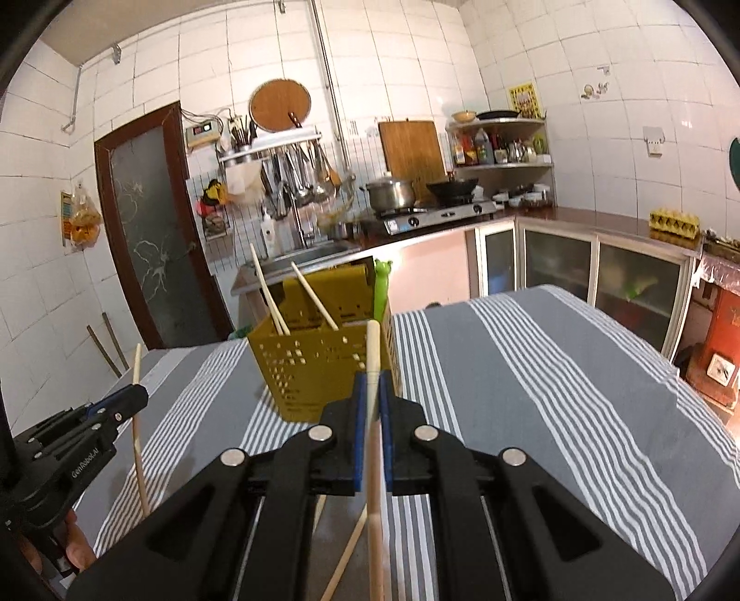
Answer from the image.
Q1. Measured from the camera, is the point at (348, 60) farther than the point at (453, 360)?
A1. yes

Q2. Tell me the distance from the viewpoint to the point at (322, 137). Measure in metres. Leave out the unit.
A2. 1.48

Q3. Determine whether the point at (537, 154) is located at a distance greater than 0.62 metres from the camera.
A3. yes

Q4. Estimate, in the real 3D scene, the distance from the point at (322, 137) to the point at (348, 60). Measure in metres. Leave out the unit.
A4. 0.62

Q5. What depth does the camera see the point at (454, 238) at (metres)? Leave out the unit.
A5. 1.41

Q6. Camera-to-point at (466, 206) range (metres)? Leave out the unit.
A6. 1.41

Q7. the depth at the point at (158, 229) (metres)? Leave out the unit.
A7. 1.30

